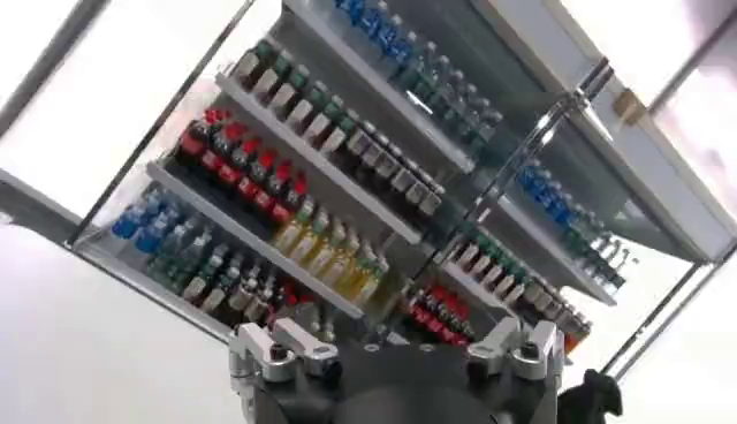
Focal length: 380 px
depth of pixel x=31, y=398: 336 millimeters
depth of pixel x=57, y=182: 1713 millimeters
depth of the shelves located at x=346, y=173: 1368 millimeters
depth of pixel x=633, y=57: 1958 millimeters
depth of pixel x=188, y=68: 1705 millimeters
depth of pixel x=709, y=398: 2657 millimeters
